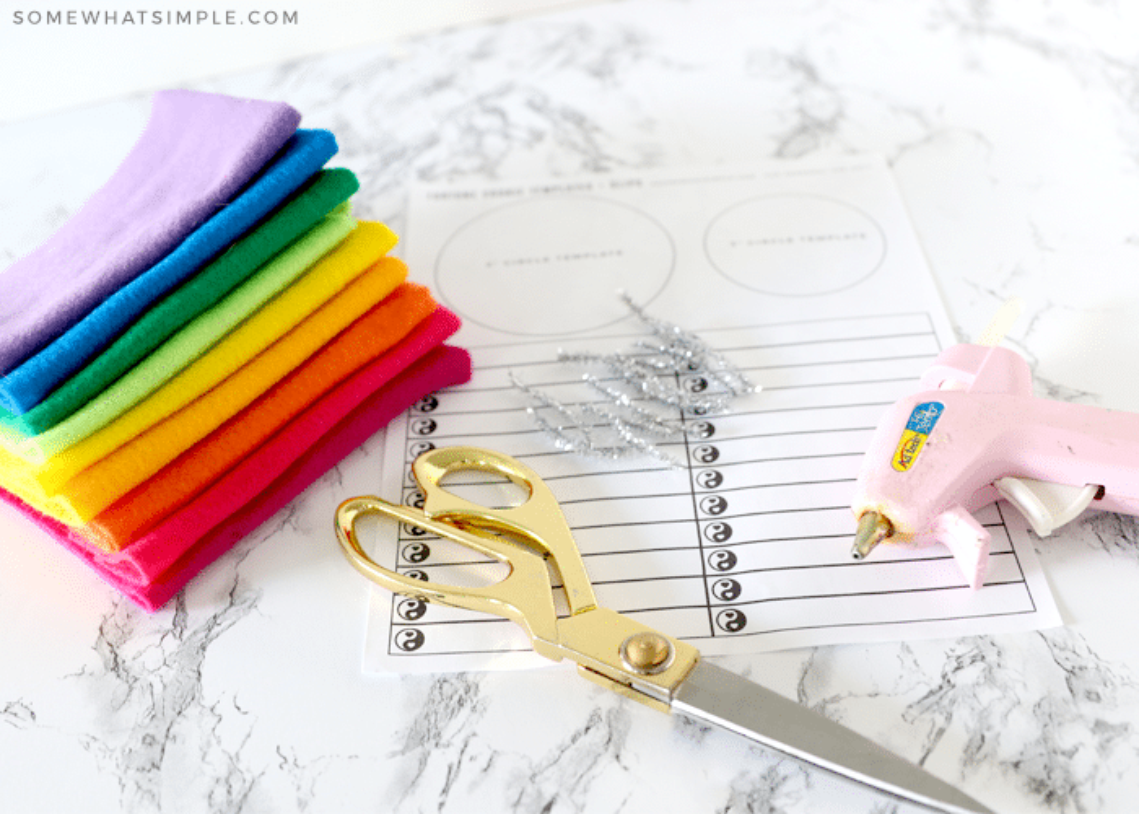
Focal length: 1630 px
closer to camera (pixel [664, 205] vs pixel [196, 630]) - Pixel [196, 630]
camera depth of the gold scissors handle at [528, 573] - 469 mm
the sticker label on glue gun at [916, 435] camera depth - 479 mm
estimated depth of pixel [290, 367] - 501 mm
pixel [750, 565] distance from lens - 486 mm
